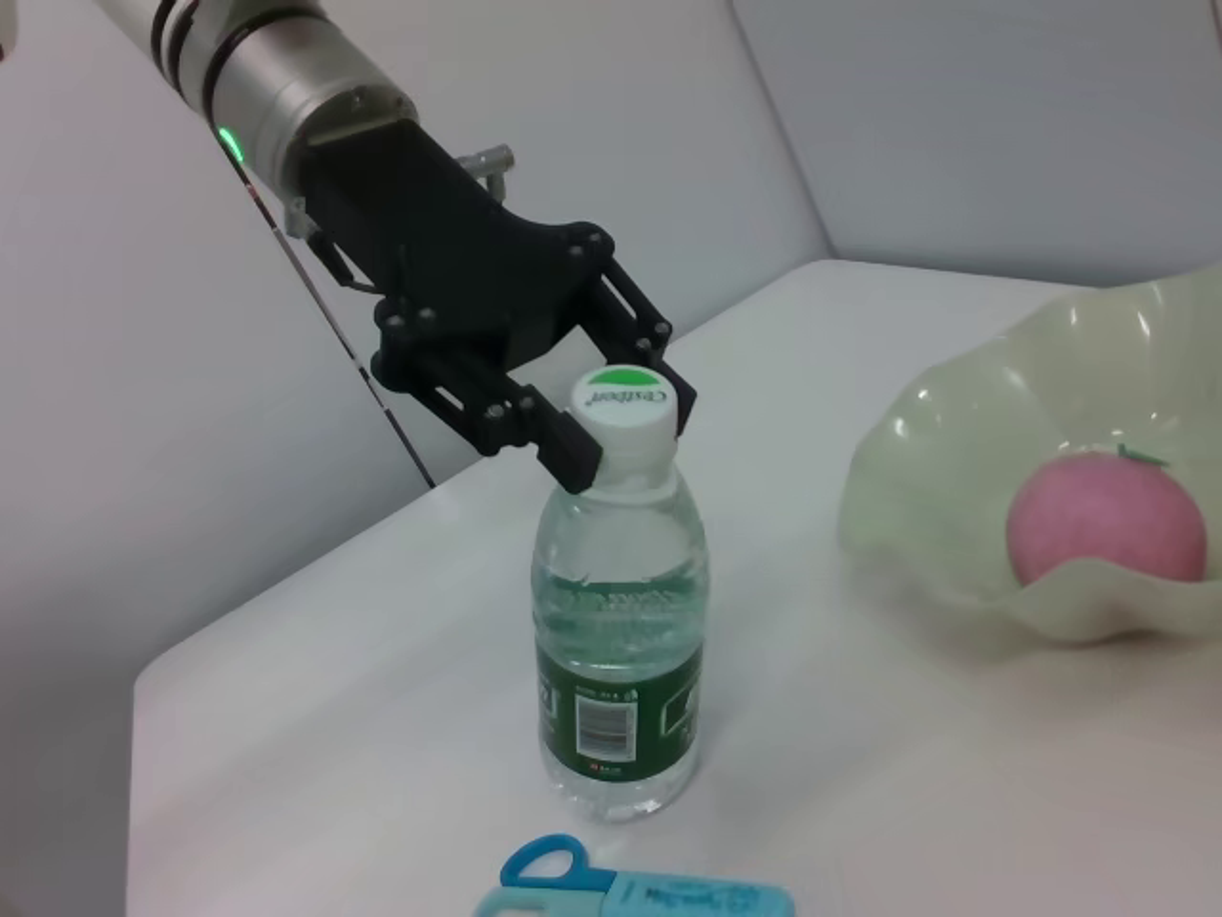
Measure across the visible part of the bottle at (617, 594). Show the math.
True span ≈ 5.9 cm
Edge pixels: (533, 594), (707, 594)
Span in the image = 707 - 533 = 174 px
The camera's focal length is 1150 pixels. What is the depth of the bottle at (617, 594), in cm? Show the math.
Distance = focal length · true span / span in the image = 1150 · 5.9 / 174 = 39.0 cm
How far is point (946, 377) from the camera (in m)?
0.512
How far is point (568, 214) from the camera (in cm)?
86.6
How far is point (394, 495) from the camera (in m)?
0.882
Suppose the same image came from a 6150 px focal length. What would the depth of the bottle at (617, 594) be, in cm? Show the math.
Distance = focal length · true span / span in the image = 6150 · 5.9 / 174 = 208.5 cm
